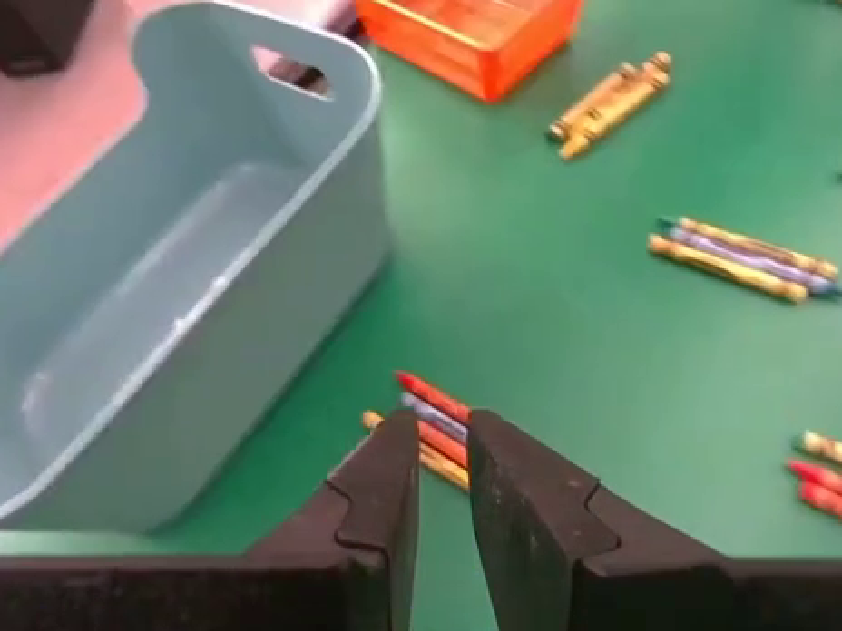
**If a tool must reach the yellow crayon at (x=757, y=280) from the side facing the blue crayon at (x=447, y=425), is that left or right, from the camera's view?
1) right
2) left**
2

**Copying the photo's arrangement of the blue crayon at (x=447, y=425) and the yellow crayon at (x=757, y=280) onto a shelf, which side would the blue crayon at (x=447, y=425) occupy, right or left?
1) right
2) left**
2

